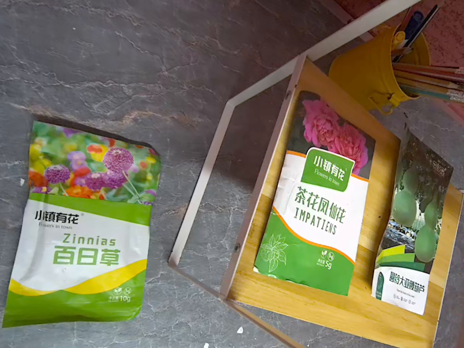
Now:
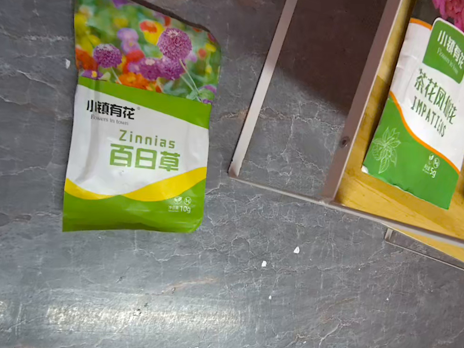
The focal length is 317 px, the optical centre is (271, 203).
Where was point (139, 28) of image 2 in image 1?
[86, 150]
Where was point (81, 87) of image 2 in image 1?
[31, 200]
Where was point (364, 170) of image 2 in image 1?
[255, 270]
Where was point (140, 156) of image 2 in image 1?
[82, 254]
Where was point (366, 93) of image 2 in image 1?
[253, 207]
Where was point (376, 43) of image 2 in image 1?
[263, 168]
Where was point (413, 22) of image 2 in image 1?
[289, 153]
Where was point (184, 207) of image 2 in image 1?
[124, 297]
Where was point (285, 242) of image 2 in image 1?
[227, 323]
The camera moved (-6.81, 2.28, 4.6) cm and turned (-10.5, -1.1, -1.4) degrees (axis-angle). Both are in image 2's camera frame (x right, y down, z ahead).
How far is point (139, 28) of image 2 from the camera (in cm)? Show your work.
Match in image 1: (86, 150)
Lens distortion: small, but non-square pixels can throw off triangulation
Estimated depth ≈ 25.8 cm
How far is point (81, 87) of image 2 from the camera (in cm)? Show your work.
Match in image 1: (31, 200)
Lens distortion: small, but non-square pixels can throw off triangulation
Estimated depth ≈ 24.3 cm
